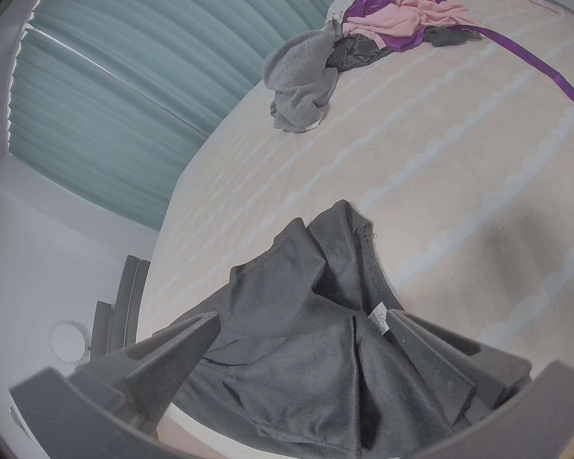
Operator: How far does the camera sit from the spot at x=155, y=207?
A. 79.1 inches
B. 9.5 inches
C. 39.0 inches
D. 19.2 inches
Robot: A
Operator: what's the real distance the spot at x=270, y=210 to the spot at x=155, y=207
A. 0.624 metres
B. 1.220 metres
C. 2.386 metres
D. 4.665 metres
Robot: C
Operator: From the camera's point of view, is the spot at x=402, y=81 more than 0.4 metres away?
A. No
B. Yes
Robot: A
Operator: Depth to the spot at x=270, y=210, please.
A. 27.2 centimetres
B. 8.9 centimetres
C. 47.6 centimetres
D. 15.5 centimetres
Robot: A
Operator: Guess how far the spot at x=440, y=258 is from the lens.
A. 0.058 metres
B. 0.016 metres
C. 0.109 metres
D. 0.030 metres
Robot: C
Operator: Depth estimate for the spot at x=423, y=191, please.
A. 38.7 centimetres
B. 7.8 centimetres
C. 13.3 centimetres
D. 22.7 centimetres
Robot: C
